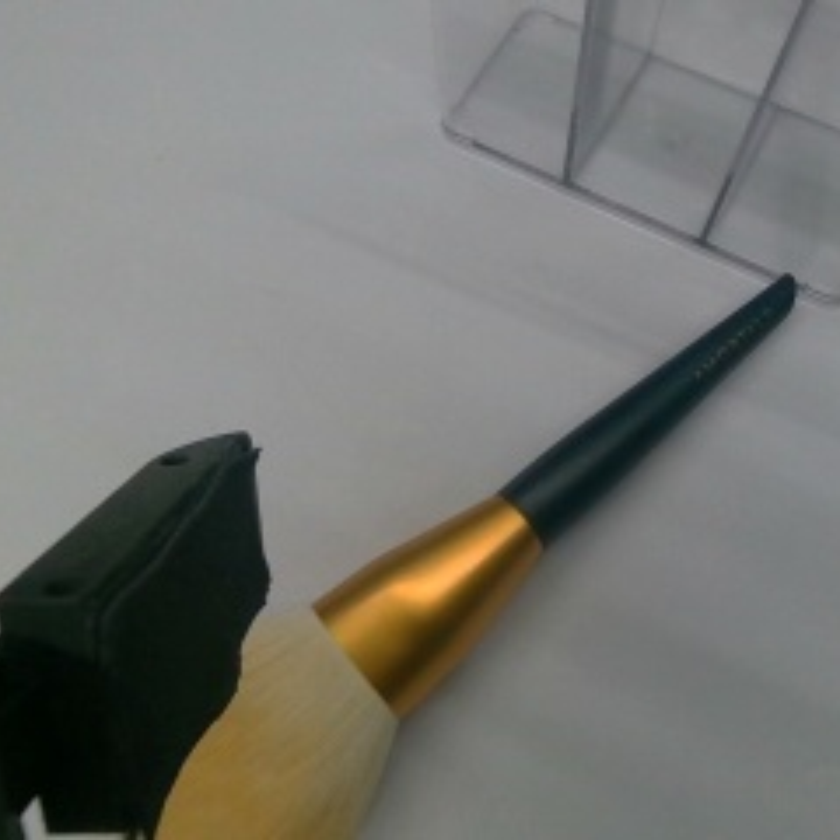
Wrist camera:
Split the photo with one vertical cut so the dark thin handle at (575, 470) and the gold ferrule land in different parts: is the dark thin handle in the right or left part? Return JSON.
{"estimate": "right"}

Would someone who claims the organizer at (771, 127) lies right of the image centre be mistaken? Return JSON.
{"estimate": "no"}

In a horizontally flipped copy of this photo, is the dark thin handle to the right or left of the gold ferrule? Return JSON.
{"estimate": "left"}

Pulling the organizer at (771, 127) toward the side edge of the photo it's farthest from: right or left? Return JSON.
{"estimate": "left"}

